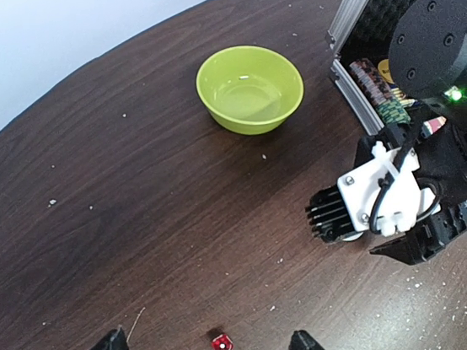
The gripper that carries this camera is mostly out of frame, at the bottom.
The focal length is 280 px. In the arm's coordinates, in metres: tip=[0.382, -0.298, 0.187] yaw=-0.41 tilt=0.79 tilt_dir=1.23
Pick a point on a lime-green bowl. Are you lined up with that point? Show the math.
Lime-green bowl: at (249, 88)
Spot straight below the gripper: (219, 320)
Gap right in the image ≈ 0.043 m
Gap up in the image ≈ 0.258 m
Image right, in the arm's axes = (cos(yaw), sin(yaw)) = (cos(-0.41), sin(-0.41)) = (0.917, -0.399)
Image up, in the arm's axes = (-sin(yaw), cos(yaw)) = (0.399, 0.917)
Move = gap right × image right + gap up × image up = 0.043 × (0.917, -0.399) + 0.258 × (0.399, 0.917) = (0.142, 0.219) m
Goal = tip + move = (0.382, -0.298) + (0.142, 0.219) = (0.524, -0.079) m
Distance to move = √(0.142² + 0.219²) = 0.261 m
Lined up (within 0.02 m)? 0.261 ≥ 0.02, so no
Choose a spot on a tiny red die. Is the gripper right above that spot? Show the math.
Tiny red die: at (220, 342)
Spot straight below the gripper: (219, 320)
Gap right in the image ≈ 0.002 m
Gap up in the image ≈ -0.021 m
Image right, in the arm's axes = (cos(yaw), sin(yaw)) = (cos(-0.41), sin(-0.41)) = (0.917, -0.399)
Image up, in the arm's axes = (-sin(yaw), cos(yaw)) = (0.399, 0.917)
Move = gap right × image right + gap up × image up = 0.002 × (0.917, -0.399) + (-0.021) × (0.399, 0.917) = (-0.007, -0.020) m
Goal = tip + move = (0.382, -0.298) + (-0.007, -0.020) = (0.375, -0.318) m
Distance to move = √((-0.007)² + (-0.020)²) = 0.021 m
Lined up (within 0.02 m)? 0.021 ≥ 0.02, so no
